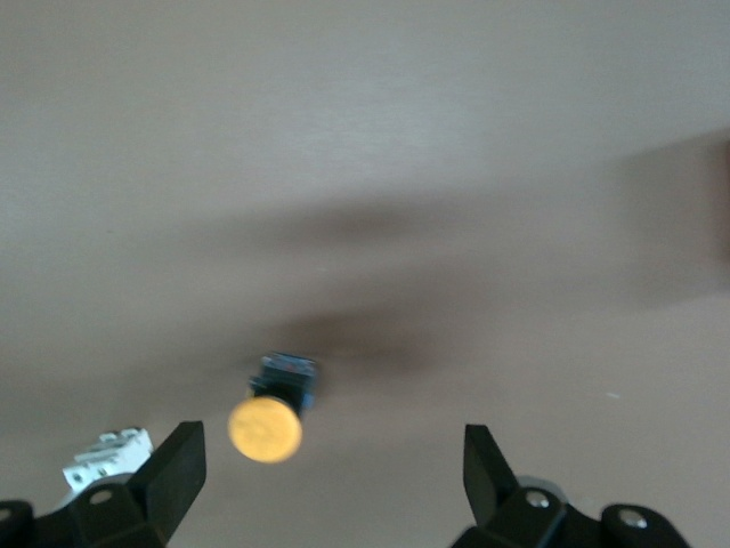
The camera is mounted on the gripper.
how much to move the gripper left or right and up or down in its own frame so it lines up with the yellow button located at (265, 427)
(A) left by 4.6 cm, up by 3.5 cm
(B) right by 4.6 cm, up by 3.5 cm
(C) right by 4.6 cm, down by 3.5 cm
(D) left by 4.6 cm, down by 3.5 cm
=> (D)
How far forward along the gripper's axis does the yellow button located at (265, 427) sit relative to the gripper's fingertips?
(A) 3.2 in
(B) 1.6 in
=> (A)
